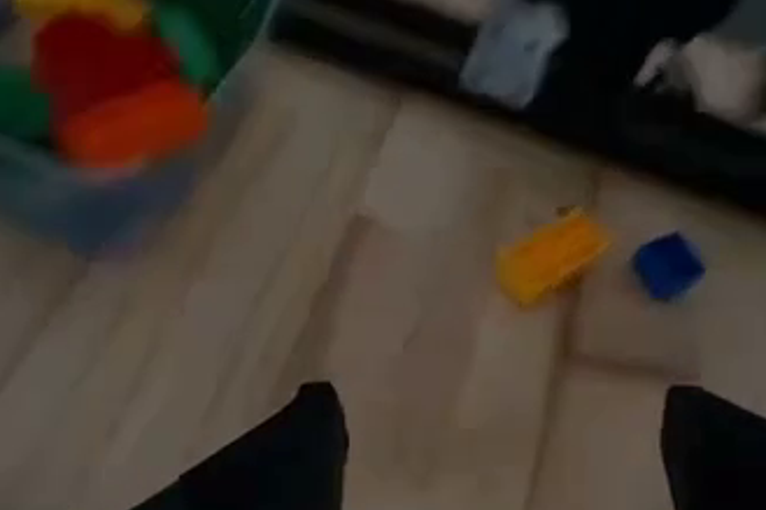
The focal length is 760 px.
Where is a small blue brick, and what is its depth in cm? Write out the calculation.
Position in the image: (664, 261)
Endpoints: (640, 281), (696, 253)
Size in the image = sqrt((696 - 640)^2 + (281 - 253)^2) = 63 px
Actual size ≈ 3.9 cm
Depth = focal length * actual size / size in the image = 760 * 3.9 / 63 = 47.0 cm
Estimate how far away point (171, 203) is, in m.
0.413
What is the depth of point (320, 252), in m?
0.434
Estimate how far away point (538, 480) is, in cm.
38.7
